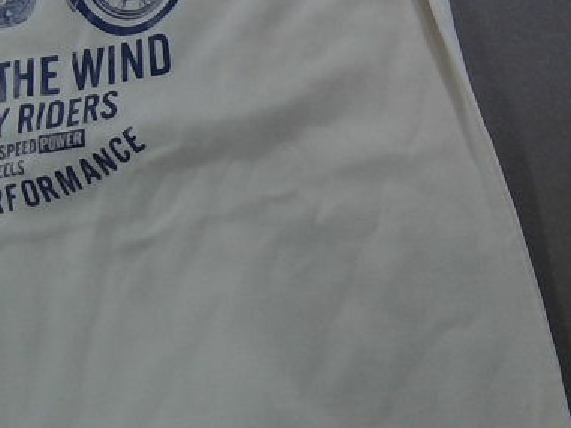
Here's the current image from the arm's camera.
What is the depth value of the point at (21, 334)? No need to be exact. Approximately 259 mm
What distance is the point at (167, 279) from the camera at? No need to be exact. Approximately 253 mm
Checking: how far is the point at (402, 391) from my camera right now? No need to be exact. Approximately 235 mm
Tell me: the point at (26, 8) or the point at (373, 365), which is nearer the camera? The point at (373, 365)
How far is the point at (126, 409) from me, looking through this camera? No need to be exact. Approximately 251 mm
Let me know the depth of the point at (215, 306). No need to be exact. Approximately 250 mm
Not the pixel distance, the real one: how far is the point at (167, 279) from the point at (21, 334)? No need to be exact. Approximately 58 mm
